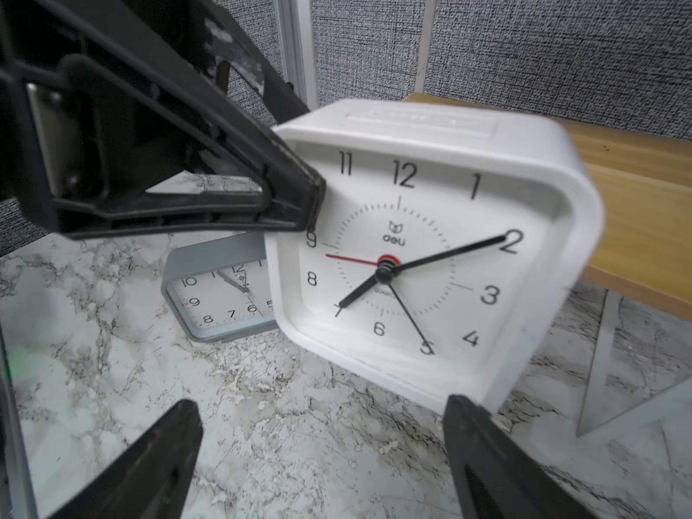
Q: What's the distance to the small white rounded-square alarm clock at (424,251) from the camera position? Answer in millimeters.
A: 96 millimeters
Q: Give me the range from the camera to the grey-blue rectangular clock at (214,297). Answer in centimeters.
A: 30.7 centimeters
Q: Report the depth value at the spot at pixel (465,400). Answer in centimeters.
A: 9.7 centimeters
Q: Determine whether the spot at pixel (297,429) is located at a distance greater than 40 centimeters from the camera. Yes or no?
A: no
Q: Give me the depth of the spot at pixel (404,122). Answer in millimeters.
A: 92 millimeters
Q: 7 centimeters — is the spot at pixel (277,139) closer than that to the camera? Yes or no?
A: no
